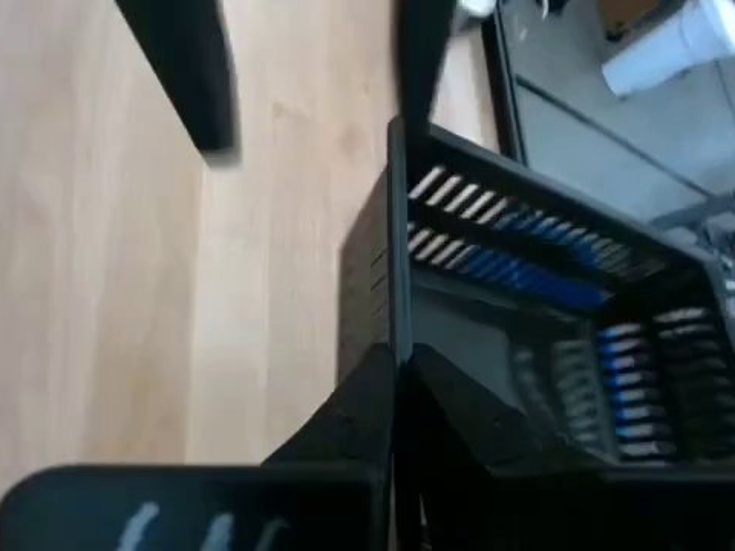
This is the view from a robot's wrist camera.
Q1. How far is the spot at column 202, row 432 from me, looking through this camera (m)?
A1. approximately 0.258 metres

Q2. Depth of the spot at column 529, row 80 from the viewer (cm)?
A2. approximately 241.4 centimetres

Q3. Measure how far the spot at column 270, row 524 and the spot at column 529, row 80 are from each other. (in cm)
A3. approximately 267.9 centimetres

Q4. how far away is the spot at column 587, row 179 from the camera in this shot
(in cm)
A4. approximately 251.7 centimetres

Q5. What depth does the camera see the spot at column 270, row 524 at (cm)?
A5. approximately 3.5 centimetres

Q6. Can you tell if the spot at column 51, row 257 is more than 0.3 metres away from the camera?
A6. no

